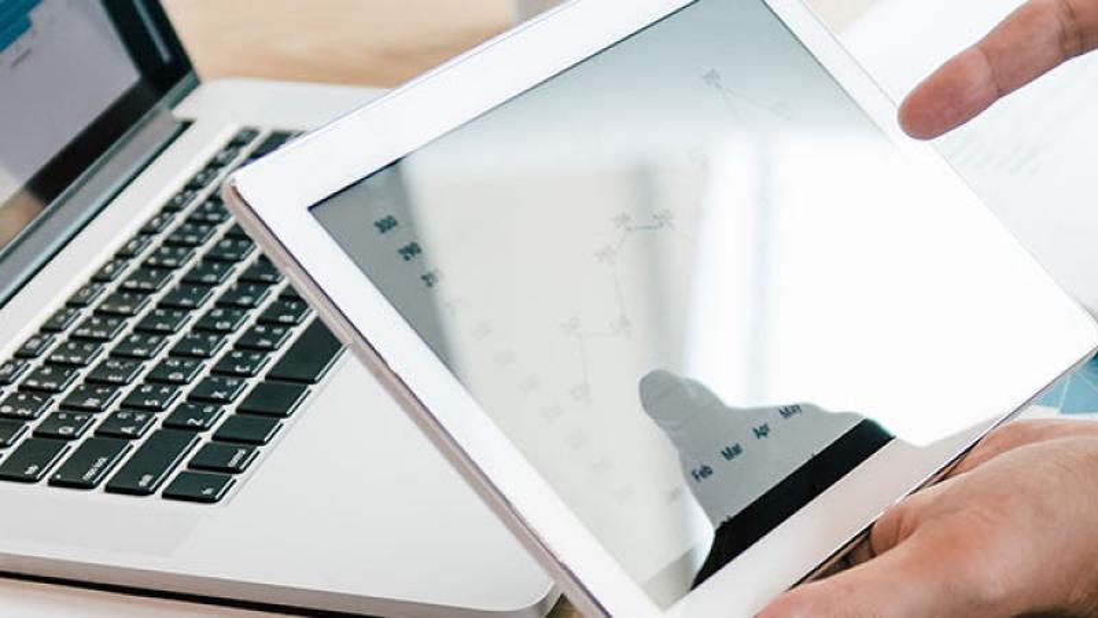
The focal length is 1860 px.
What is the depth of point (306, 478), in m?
0.640
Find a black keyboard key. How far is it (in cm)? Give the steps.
Location: (153, 463)
Edges: (111, 492), (194, 434)
Apparent size = √((194 - 111)² + (492 - 434)²) = 101 px
Actual size ≈ 3.5 cm
Distance = focal length · actual size / apparent size = 1860 · 3.5 / 101 = 64.5 cm
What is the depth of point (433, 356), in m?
0.541
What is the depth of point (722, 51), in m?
0.608
